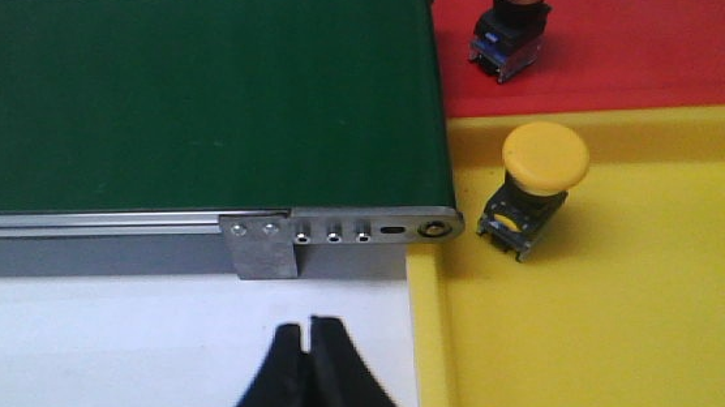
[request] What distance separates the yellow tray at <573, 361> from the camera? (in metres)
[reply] Somewhere near 0.321 m.
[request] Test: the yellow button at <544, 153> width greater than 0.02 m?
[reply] Yes
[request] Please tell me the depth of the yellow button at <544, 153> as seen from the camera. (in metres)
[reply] I'd say 0.296 m.
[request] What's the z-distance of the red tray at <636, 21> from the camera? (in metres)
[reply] Roughly 0.441 m from the viewpoint.
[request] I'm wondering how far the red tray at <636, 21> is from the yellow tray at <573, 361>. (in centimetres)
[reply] Somewhere around 25.2 cm.
